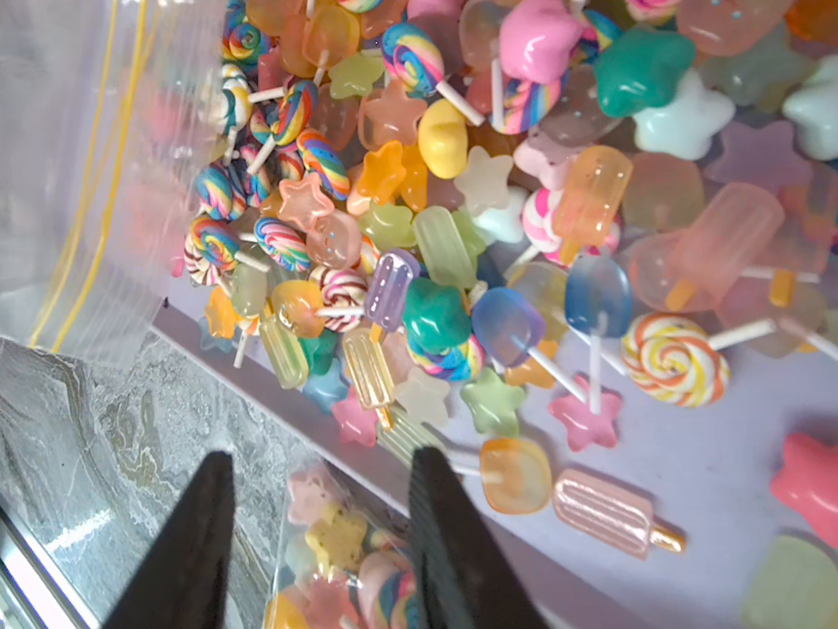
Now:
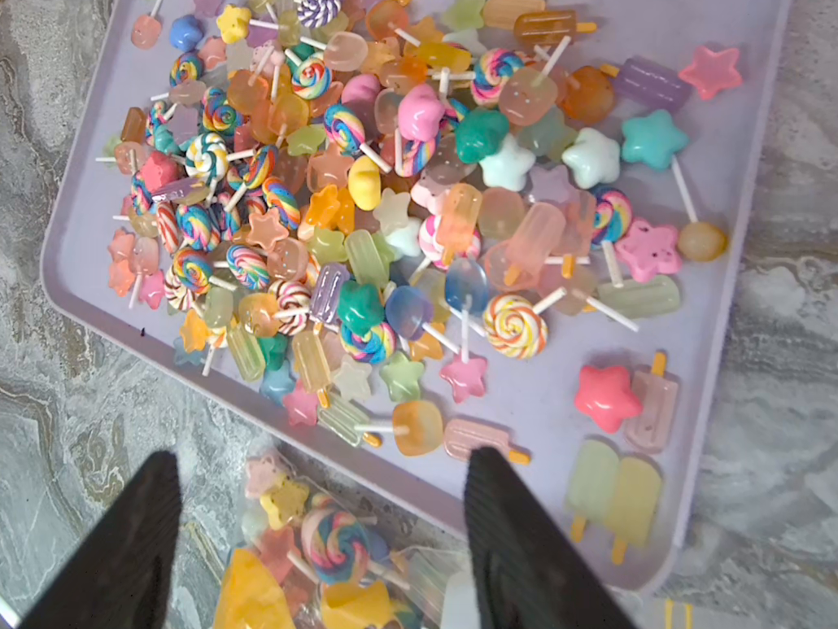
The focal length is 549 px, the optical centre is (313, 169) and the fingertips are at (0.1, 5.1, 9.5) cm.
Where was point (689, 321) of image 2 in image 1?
out of view
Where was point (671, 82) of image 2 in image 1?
out of view
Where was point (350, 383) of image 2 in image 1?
[420, 403]
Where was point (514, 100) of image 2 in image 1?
[708, 12]
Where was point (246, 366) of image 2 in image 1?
[284, 369]
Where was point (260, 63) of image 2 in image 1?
out of view
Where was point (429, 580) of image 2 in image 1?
out of view
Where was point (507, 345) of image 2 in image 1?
[659, 386]
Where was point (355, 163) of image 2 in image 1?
[428, 112]
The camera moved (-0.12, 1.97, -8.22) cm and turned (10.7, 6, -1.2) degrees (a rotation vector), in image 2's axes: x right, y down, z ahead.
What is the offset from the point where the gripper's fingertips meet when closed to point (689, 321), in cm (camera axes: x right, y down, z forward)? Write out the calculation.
Match in image 1: out of view, so can't triangulate
Depth ≈ 21.2 cm
Right of the camera ≈ 14.5 cm
Down from the camera ≈ 5.5 cm
Offset = (right, down, depth) − fingertips = (14.5, 5.5, 21.2) − (0.1, 5.1, 9.5) = (14.4, 0.4, 11.7) cm
Is that point where the fingertips would close? no
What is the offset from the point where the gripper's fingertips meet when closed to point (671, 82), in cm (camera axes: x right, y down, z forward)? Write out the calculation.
Match in image 1: out of view, so can't triangulate
Depth ≈ 22.7 cm
Right of the camera ≈ 14.8 cm
Down from the camera ≈ -3.3 cm
Offset = (right, down, depth) − fingertips = (14.8, -3.3, 22.7) − (0.1, 5.1, 9.5) = (14.7, -8.4, 13.2) cm
Is that point where the fingertips would close? no
